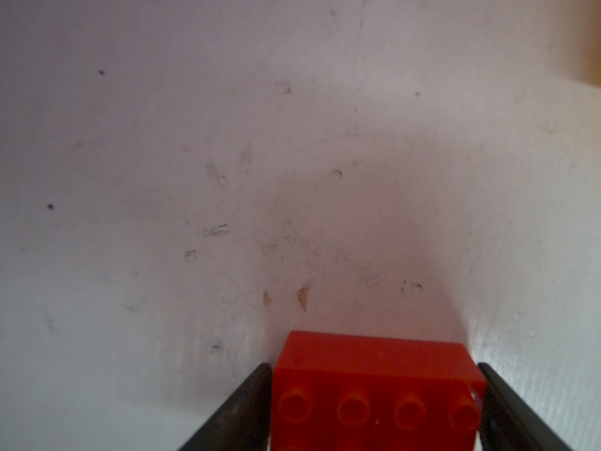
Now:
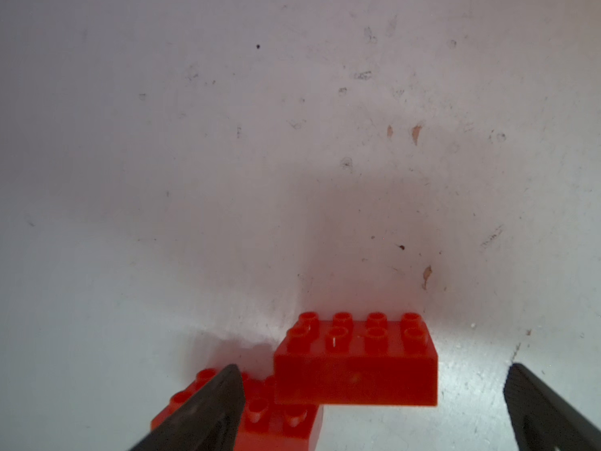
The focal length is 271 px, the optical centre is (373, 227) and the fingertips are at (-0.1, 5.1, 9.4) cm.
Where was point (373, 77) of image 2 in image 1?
[231, 231]
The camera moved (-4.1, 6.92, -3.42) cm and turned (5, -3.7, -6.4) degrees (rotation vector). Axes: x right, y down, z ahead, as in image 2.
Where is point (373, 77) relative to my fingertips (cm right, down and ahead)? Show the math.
Match in image 1: (231, 231)
Lens distortion: small
With the camera's turn undone = (231, 231) rotated by (-5, 3.7, 6.4) degrees = (251, 240)
Shift in y = 240 - 77 = 163 px
Pixels from centre = 240 - 227 = 13 px
Depth = (focal length * move down - pixels from centre * move ahead) / shift = (271 * 6.92 - 13 * (-3.42)) / 163 = (1875.32 - (-44.46)) / 163 = 1919.78 / 163 = 11.8 cm
Right of the camera ~ 0.0 cm
Down from the camera ~ -6.1 cm
Offset = (right, down, depth) - fingertips = (0.0, -6.1, 11.8) - (-0.1, 5.1, 9.4) = (0.1, -11.2, 2.4) cm
Between the fingers? no
